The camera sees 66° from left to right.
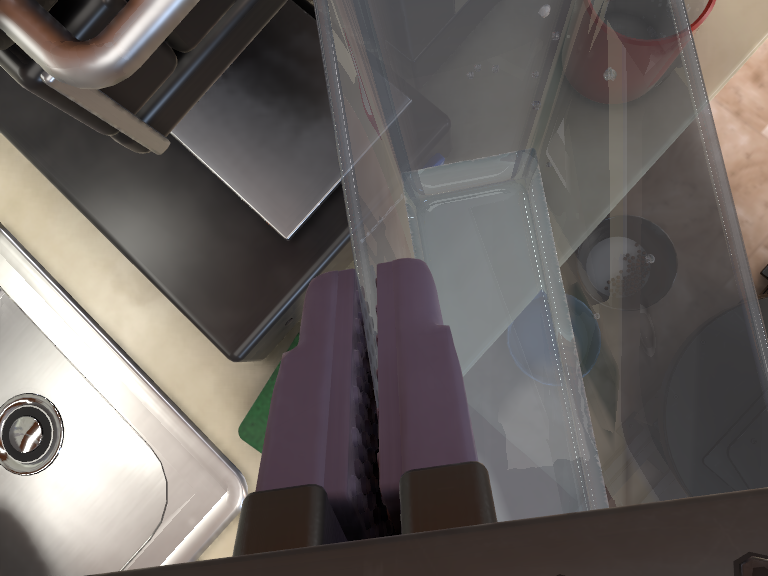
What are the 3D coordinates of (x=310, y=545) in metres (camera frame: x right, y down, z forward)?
(-0.009, 0.031, 0.072)

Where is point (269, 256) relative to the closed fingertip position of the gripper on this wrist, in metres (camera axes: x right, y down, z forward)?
(-0.080, -0.032, 0.284)

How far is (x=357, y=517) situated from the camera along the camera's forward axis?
0.271 ft

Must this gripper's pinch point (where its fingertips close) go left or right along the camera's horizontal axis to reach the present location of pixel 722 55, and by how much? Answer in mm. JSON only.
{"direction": "right", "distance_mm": 253}

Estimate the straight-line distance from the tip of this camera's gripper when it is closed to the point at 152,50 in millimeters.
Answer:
98

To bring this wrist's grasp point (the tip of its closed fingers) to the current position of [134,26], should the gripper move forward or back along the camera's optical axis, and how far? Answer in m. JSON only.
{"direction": "forward", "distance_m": 0.019}

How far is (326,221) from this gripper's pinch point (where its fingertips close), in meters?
0.289

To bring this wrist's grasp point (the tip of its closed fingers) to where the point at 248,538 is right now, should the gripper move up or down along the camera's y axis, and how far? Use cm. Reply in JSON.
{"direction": "down", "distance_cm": 2.2}

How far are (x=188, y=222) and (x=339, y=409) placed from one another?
366 mm

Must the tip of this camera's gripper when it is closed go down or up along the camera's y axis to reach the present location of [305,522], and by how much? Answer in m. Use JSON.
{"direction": "down", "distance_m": 0.020}

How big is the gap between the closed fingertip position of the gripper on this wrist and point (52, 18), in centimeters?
12.2

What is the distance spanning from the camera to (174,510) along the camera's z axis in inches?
18.23

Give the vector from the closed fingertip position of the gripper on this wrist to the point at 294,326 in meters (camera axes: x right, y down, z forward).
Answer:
(-0.071, 0.021, 0.338)

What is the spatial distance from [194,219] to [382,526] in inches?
14.41

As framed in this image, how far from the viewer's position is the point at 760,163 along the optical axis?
126.7 centimetres

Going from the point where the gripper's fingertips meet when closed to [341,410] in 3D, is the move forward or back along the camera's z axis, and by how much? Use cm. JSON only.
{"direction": "back", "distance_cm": 4.1}

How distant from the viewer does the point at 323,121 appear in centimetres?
41.3

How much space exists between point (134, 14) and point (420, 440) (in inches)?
5.16

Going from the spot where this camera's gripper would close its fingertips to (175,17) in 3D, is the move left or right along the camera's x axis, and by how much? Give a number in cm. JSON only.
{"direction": "left", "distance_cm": 5.4}

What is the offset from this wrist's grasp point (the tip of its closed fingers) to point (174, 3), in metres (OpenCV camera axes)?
(-0.053, -0.082, 0.020)
